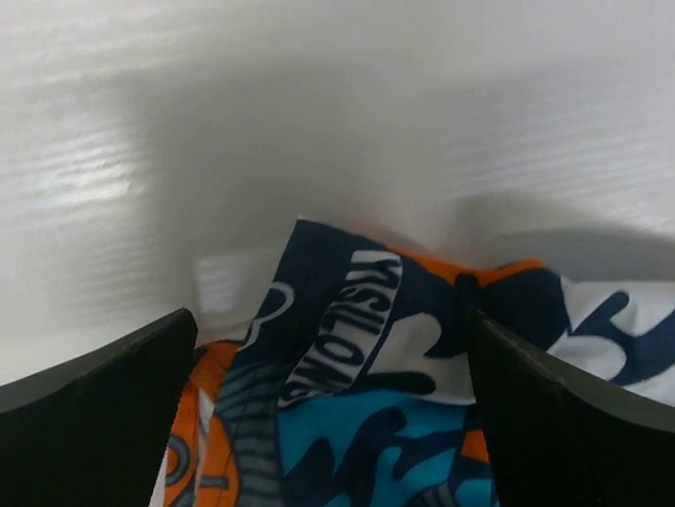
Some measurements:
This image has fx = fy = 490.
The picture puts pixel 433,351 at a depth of 146 millimeters.
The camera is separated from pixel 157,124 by 138 millimeters.
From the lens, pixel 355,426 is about 146 millimeters away.
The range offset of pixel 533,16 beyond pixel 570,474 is 63 millimeters.
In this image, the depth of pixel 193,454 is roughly 144 millimeters.
